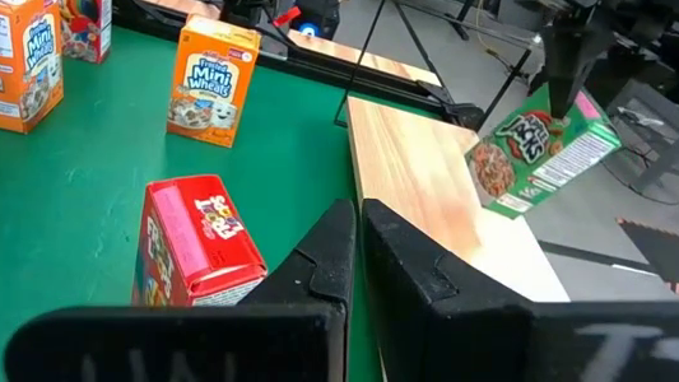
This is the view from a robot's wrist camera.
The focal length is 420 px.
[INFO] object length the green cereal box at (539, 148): 13 centimeters
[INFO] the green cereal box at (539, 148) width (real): 8 centimeters
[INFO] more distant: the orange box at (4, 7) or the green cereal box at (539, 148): the green cereal box
